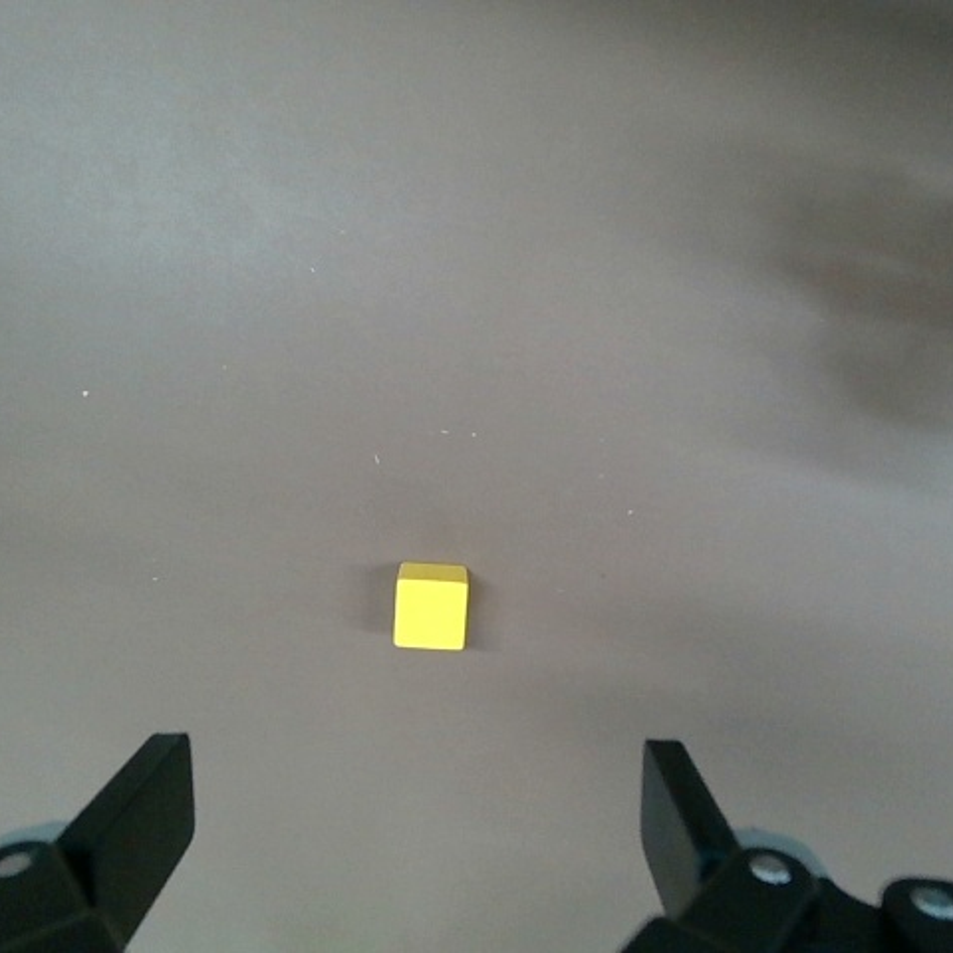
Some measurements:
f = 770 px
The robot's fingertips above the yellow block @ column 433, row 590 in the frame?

no

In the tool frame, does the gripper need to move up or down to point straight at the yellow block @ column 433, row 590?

down

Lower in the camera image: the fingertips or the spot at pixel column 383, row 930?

the spot at pixel column 383, row 930

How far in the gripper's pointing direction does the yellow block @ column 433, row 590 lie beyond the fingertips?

37.2 cm

